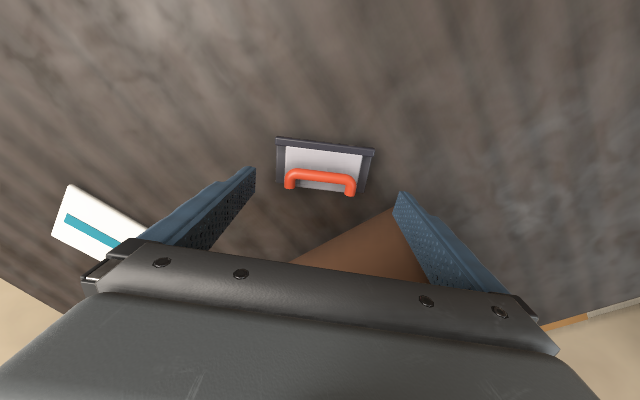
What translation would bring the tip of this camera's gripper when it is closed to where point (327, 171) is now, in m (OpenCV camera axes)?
(0.001, -0.019, 0.004)

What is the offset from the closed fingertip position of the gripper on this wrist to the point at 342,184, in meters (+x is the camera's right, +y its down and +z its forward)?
(0.014, -0.006, -0.003)

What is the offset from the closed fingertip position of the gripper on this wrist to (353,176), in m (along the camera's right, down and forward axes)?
(0.026, -0.014, 0.005)

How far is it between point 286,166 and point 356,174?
0.065 m

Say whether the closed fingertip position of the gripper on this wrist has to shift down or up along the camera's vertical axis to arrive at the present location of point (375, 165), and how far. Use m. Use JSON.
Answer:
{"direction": "up", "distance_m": 0.026}

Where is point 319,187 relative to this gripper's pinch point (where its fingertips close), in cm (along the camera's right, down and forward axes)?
(-0.6, -0.4, 1.2)

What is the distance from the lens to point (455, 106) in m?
0.193

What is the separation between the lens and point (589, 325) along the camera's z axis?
129.6cm

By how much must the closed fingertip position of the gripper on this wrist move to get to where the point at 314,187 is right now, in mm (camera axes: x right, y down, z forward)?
(-11, -4, 12)

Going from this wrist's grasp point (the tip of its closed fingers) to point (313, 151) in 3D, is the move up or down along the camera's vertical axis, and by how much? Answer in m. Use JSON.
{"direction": "up", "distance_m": 0.036}

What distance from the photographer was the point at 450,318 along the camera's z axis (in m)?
0.067

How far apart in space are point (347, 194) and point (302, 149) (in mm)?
57

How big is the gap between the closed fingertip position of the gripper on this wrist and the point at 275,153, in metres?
0.062

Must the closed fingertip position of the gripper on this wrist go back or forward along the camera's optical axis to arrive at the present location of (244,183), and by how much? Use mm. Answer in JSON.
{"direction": "back", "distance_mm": 36}

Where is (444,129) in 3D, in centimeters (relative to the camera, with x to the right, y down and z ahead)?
(11.0, -6.2, 20.2)

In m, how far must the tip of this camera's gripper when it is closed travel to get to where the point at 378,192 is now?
0.060

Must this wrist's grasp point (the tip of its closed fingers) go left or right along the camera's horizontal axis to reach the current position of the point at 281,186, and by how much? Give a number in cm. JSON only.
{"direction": "left", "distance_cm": 4.6}

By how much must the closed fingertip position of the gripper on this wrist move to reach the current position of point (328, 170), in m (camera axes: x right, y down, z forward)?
(0.002, -0.020, 0.004)

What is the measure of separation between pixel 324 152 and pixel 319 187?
3.5cm

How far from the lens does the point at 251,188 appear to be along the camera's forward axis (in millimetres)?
196
